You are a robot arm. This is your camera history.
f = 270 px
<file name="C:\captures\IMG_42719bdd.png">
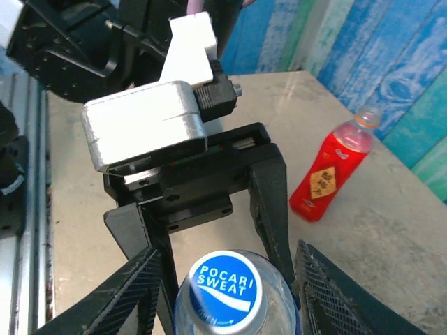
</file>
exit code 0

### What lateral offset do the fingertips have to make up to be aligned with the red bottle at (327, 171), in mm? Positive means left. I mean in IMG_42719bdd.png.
-142

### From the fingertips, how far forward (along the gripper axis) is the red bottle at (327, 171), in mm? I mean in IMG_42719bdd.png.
274

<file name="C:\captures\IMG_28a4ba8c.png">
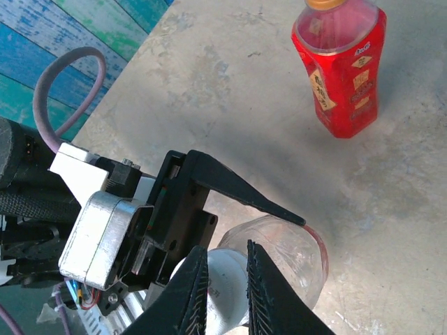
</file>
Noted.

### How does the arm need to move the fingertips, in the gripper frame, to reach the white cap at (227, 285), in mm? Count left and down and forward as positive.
(+0, +12, -2)

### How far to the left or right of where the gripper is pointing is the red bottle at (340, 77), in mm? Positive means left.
-91

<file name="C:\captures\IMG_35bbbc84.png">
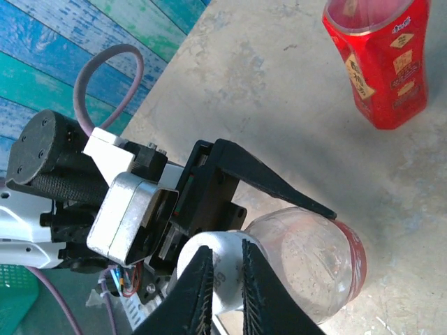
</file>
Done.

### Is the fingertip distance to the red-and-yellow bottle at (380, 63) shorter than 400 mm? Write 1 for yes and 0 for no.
1

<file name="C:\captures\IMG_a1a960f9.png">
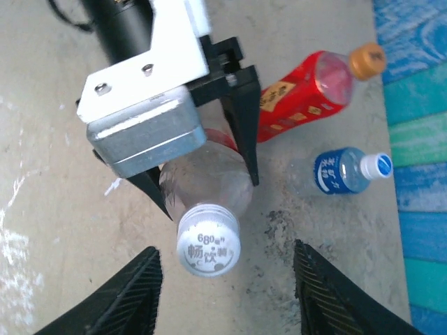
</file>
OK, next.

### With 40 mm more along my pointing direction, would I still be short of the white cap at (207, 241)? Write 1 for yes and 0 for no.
0

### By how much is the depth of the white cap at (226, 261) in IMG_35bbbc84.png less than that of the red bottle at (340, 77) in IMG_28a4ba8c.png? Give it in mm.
123

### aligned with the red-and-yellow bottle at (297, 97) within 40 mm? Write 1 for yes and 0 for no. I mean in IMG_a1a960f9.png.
0

